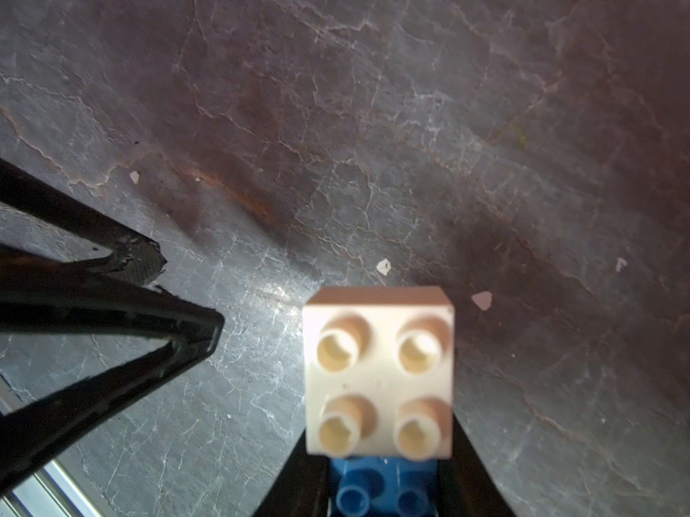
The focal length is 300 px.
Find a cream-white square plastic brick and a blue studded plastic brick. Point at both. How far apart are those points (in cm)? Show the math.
Cream-white square plastic brick: at (376, 333), depth ≈ 6.2 cm
Blue studded plastic brick: at (385, 489), depth ≈ 6.8 cm
Difference across the image ≈ 3.5 cm
Depth difference = 6.8 - 6.2 = 0.6 cm
Total distance = √(difference across the image² + depth difference²) = √(3.5² + 0.6²) = 3.6 cm
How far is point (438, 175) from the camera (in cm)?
13.7
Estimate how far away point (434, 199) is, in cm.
13.8
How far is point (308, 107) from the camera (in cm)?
14.4
